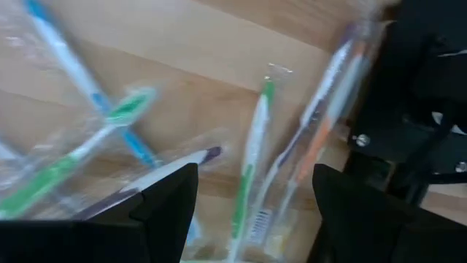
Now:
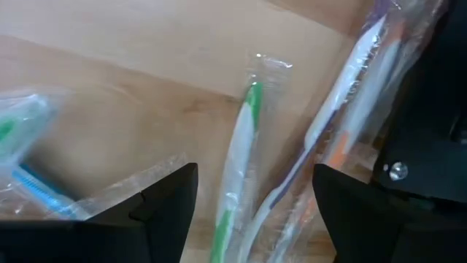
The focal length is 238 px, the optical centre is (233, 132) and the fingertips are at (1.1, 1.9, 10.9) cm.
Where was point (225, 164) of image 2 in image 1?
[249, 135]
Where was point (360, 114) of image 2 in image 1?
[336, 104]
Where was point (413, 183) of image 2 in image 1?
[374, 149]
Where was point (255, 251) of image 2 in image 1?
[268, 197]
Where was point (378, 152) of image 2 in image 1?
[349, 129]
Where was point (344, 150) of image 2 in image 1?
[328, 128]
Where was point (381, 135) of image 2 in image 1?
[351, 118]
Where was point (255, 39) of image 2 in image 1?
[268, 54]
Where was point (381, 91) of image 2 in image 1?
[350, 89]
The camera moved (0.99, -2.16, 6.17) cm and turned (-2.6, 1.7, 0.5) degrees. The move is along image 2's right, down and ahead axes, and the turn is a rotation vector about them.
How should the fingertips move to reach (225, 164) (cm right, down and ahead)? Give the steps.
Same point in image 1: (249, 135)
Lens distortion: small
Corrected for the turn = (249, 135) rotated by (2.6, -1.7, -0.5) degrees = (242, 124)
Parallax in y = 124 - 164 = -40 px
Pixels from centre = 124 - 132 = -8 px
Depth = (focal length · move down - pixels from centre · move ahead) / parallax = (238 · (-2.16) - (-8) · 6.17) / (-40) = (-514.08 - (-49.36)) / (-40) = -464.72 / (-40) = 11.6 cm
Right of the camera = (x - centre x) · depth / focal length = (225 - 233) · 11.6 / 238 = -0.4 cm
Down from the camera = (y - centre y) · depth / focal length = (164 - 132) · 11.6 / 238 = 1.6 cm
Offset = (right, down, depth) - fingertips = (-0.4, 1.6, 11.6) - (1.1, 1.9, 10.9) = (-1.5, -0.3, 0.7) cm
Would closing now pinch that exact spot? maybe
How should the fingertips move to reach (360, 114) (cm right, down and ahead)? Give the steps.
Same point in image 1: (336, 104)
Lens distortion: small
Corrected for the turn = (336, 104) rotated by (2.6, -1.7, -0.5) degrees = (328, 93)
Parallax in x = 328 - 360 = -32 px
Pixels from centre = 328 - 233 = 95 px
Depth = (focal length · move right - pixels from centre · move ahead) / parallax = (238 · 0.99 - 95 · 6.17) / (-32) = (235.62 - 586.15) / (-32) = -350.53 / (-32) = 11.0 cm
Right of the camera = (x - centre x) · depth / focal length = (360 - 233) · 11.0 / 238 = 5.9 cm
Down from the camera = (y - centre y) · depth / focal length = (114 - 132) · 11.0 / 238 = -0.8 cm
Offset = (right, down, depth) - fingertips = (5.9, -0.8, 11.0) - (1.1, 1.9, 10.9) = (4.8, -2.7, 0.1) cm
Would closing now pinch that exact spot? no
